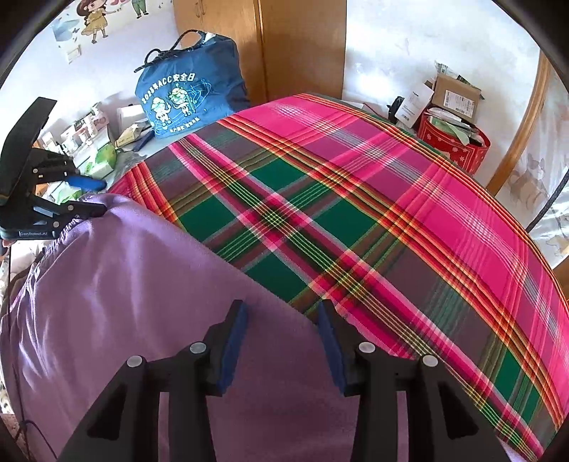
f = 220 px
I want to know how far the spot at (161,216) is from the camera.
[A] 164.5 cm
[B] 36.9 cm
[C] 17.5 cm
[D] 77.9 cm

C

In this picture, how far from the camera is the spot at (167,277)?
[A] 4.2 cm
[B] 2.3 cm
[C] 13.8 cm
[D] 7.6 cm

C

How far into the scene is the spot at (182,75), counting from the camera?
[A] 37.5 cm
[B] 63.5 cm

A

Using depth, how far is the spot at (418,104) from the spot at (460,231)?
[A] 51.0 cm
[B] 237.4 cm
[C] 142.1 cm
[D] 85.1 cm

D

